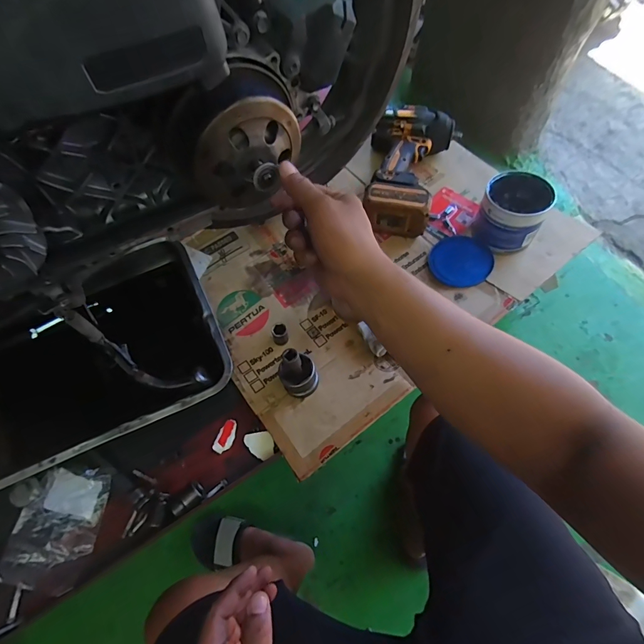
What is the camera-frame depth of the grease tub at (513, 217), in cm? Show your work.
Edges: (539, 176), (492, 251)
Real size across the view: about 15.0 cm
Size in the image = sqrt((539 - 492)^2 + (251 - 176)^2) = 89 px
Focal length: about 360 px
Depth = focal length * real size / size in the image = 360 * 15.0 / 89 = 60.7 cm
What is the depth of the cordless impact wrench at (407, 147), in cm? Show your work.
Edges: (420, 105), (381, 234)
Real size across the view: about 25.2 cm
Size in the image = sqrt((420 - 381)^2 + (234 - 105)^2) = 135 px
Depth = focal length * real size / size in the image = 360 * 25.2 / 135 = 67.2 cm
